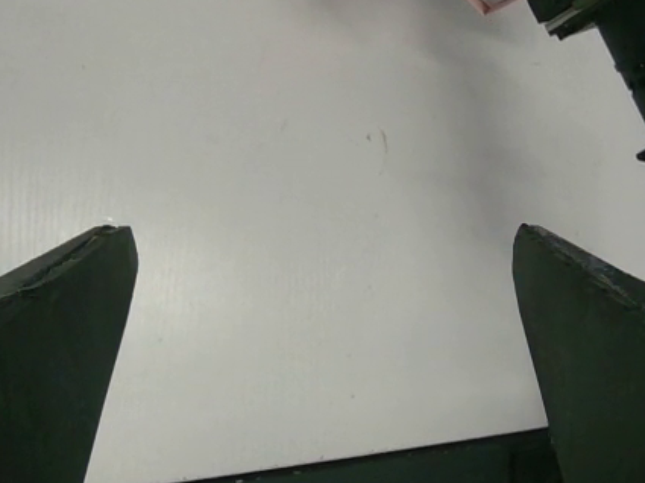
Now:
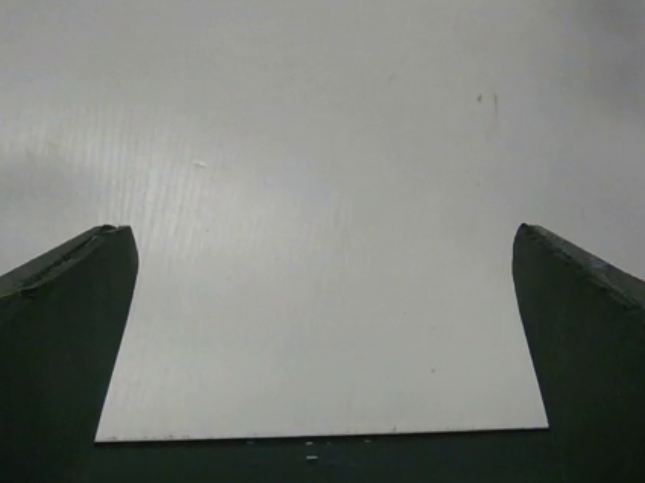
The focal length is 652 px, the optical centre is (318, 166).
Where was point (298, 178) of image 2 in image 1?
[204, 225]
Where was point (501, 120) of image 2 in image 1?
[391, 155]
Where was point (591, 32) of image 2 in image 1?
[464, 69]
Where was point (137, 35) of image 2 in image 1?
[36, 105]
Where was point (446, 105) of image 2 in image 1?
[338, 146]
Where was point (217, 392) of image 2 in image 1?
[143, 441]
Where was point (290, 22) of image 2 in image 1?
[184, 81]
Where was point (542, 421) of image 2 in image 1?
[462, 433]
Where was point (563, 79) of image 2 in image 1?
[444, 113]
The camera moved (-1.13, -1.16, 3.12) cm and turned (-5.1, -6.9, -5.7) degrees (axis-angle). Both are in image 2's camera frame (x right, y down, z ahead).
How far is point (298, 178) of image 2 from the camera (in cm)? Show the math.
In image 1: (204, 225)
Lens distortion: small
With the camera's turn undone = (204, 225) rotated by (5.1, 6.9, 5.7) degrees = (281, 159)
Shift in y = 159 - 178 = -19 px
Pixels from centre = 159 - 166 = -7 px
Depth = (focal length * move down - pixels from centre * move ahead) / shift = (652 * (-1.16) - (-7) * 3.12) / (-19) = (-756.32 - (-21.84)) / (-19) = -734.48 / (-19) = 38.7 cm
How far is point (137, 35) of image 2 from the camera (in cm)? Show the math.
In image 1: (36, 105)
Lens distortion: small
With the camera's turn undone = (36, 105) rotated by (5.1, 6.9, 5.7) degrees = (132, 26)
Shift in y = 26 - 35 = -9 px, too small to triangulate
Estimated depth: about 34.2 cm
